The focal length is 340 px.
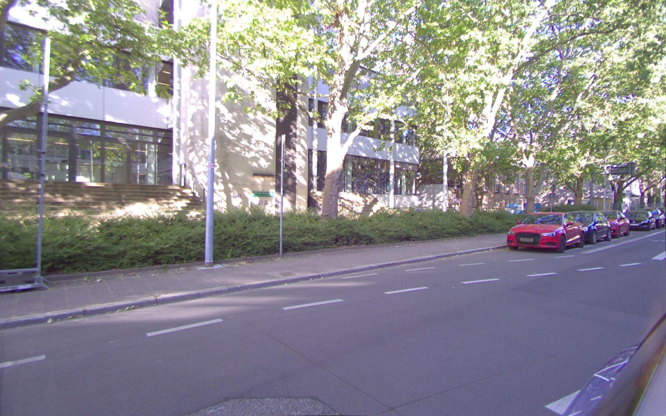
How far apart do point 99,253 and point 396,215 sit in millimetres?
10893

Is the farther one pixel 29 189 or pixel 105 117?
pixel 105 117

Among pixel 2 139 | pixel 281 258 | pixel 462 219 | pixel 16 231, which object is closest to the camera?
pixel 16 231

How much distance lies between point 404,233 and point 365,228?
1939mm

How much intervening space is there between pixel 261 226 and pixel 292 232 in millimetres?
937

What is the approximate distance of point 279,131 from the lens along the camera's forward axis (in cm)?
1869

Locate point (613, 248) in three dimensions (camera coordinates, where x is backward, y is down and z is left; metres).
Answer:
(-12.76, 1.60, -10.55)

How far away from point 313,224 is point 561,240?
8592 millimetres

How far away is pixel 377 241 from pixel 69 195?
11.4 m

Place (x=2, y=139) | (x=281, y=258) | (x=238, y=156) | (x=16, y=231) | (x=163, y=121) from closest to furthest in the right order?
(x=16, y=231), (x=281, y=258), (x=238, y=156), (x=163, y=121), (x=2, y=139)

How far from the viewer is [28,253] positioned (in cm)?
619

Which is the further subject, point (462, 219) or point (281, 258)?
point (462, 219)

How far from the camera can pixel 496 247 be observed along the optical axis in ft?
43.8

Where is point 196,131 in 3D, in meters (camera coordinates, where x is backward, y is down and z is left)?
(-16.53, -3.37, 6.32)

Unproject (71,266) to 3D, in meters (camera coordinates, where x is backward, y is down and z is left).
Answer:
(-6.64, 1.15, 4.96)

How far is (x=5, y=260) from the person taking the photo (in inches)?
235

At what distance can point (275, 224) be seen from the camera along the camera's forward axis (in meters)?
10.3

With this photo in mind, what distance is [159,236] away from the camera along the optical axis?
8.08 meters

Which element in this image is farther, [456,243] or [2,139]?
[2,139]

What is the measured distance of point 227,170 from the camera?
662 inches

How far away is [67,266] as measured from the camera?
660 centimetres

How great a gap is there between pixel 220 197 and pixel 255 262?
8946mm

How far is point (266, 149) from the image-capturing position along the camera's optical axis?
715 inches
